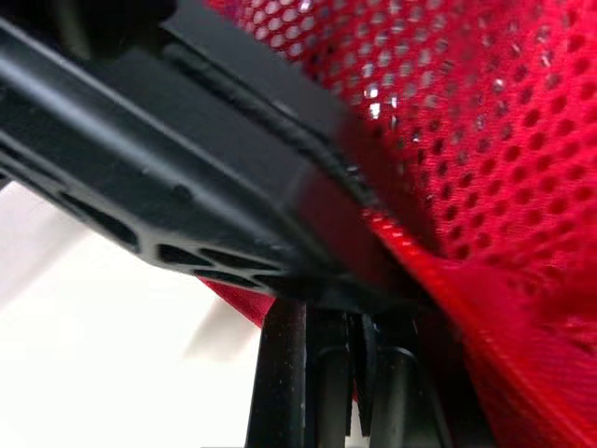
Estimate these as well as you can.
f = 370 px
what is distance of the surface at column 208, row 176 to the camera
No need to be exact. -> That's 5 cm.
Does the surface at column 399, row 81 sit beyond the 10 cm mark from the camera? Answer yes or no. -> no
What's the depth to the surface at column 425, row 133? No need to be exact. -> 8 cm.
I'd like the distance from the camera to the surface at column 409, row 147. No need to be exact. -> About 8 cm.
